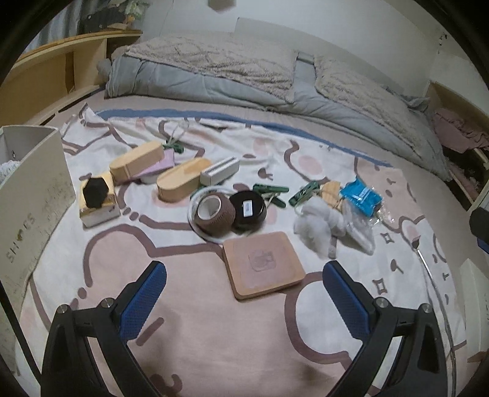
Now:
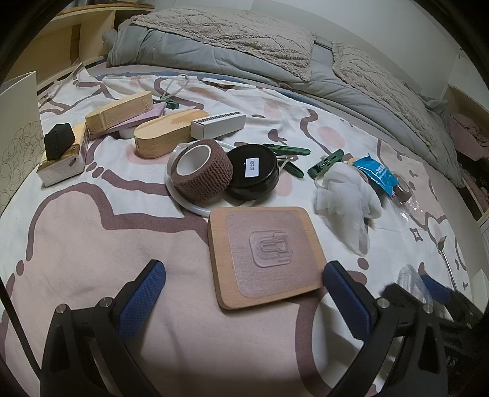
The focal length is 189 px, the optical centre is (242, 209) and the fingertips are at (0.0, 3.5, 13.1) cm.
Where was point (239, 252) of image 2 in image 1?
[243, 264]
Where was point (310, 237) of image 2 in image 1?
[288, 251]
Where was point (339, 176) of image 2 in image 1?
[311, 209]
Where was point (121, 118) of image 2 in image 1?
[141, 168]
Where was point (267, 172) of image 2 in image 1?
[258, 212]
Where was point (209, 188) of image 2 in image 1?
[221, 226]
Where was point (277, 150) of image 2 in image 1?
[265, 190]
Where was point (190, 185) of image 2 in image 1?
[209, 225]
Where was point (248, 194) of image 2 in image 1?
[246, 227]
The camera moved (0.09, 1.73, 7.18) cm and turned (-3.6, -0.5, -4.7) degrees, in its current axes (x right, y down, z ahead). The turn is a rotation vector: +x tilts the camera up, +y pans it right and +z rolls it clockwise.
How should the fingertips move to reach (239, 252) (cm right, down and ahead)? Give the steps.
In image 1: (243, 264)
Lens distortion: small
Corrected for the turn = (243, 264) rotated by (3.6, 0.5, 4.7) degrees = (241, 251)
Disparity in x = 241 - 239 = 2 px, too small to triangulate
Depth by eye ≈ 10.3 cm
Right of the camera = (x - centre x) * depth / focal length = (239 - 242) * 10.3 / 189 = -0.2 cm
Down from the camera = (y - centre y) * depth / focal length = (252 - 209) * 10.3 / 189 = 2.3 cm
From the fingertips = (right, down, depth) - fingertips = (-0.2, 2.3, 10.3) - (0.0, 3.5, 13.1) = (-0.2, -1.2, -2.8) cm
Between the fingers? maybe
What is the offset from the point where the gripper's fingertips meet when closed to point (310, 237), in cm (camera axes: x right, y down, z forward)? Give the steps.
In image 1: (288, 251)
Lens distortion: small
Corrected for the turn = (288, 251) rotated by (3.6, 0.5, 4.7) degrees = (286, 242)
Disparity in x = 286 - 310 = -24 px
Pixels from centre = 286 - 242 = 44 px
Depth = (focal length * move right - pixels from centre * move ahead) / disparity = (189 * 0.09 - 44 * 7.18) / (-24) = (17.01 - 315.92) / (-24) = -298.91 / (-24) = 12.5 cm
Right of the camera ≈ 4.7 cm
Down from the camera ≈ 1.9 cm
From the fingertips = (right, down, depth) - fingertips = (4.7, 1.9, 12.5) - (0.0, 3.5, 13.1) = (4.7, -1.6, -0.6) cm
Between the fingers? maybe
